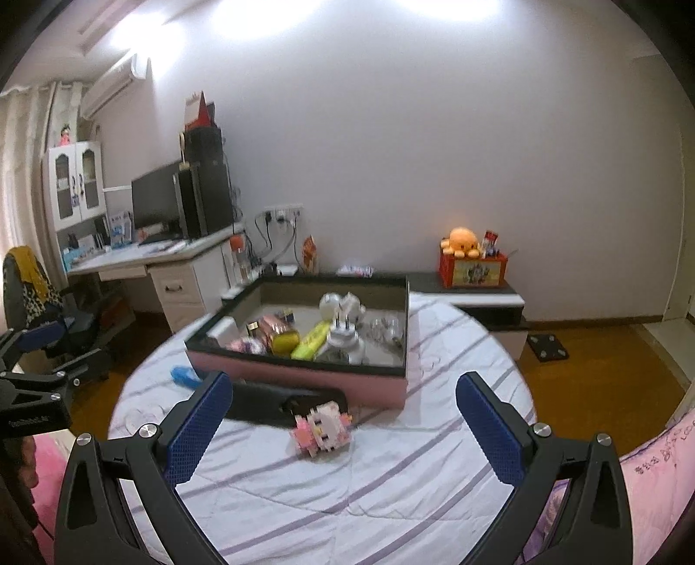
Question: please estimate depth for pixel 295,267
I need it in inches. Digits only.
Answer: 58.9

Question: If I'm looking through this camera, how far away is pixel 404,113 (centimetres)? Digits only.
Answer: 107.8

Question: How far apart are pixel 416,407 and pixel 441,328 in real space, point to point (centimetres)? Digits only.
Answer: 16.3

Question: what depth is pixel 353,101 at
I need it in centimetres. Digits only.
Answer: 108.3

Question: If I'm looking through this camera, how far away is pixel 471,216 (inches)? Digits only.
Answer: 49.6

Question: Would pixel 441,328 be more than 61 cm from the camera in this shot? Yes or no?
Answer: no

